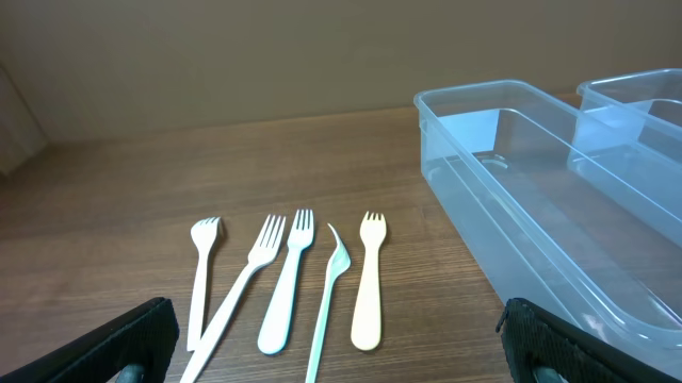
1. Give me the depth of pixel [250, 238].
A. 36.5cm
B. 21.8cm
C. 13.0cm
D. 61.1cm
A
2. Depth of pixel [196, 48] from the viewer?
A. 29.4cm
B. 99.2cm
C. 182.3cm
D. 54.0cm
D
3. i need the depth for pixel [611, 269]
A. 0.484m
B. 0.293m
B
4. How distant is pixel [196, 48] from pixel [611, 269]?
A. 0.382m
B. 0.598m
B
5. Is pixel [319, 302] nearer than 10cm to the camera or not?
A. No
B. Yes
A
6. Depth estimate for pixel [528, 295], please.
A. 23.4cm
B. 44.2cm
A
